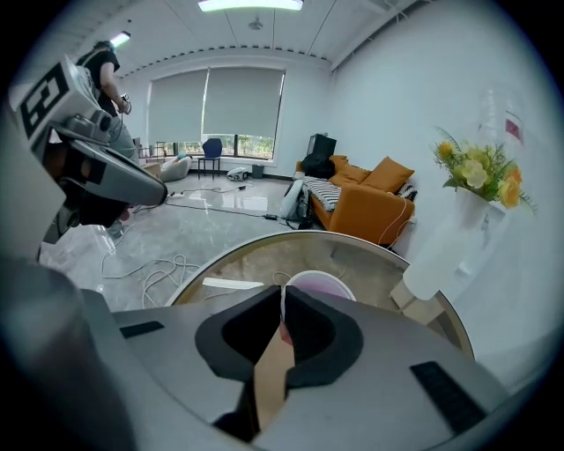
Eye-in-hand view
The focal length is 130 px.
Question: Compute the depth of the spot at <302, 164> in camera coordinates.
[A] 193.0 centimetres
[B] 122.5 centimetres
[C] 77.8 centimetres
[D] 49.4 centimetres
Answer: [A]

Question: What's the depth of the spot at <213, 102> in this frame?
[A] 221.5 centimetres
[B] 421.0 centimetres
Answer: [A]

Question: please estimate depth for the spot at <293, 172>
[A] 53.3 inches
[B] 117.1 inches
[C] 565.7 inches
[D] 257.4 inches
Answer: [B]

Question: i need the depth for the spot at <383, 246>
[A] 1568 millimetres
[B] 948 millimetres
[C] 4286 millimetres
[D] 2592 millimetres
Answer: [B]

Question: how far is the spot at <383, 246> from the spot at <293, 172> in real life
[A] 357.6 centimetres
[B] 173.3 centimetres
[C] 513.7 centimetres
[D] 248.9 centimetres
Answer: [D]

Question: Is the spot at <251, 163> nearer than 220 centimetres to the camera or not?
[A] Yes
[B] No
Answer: [B]

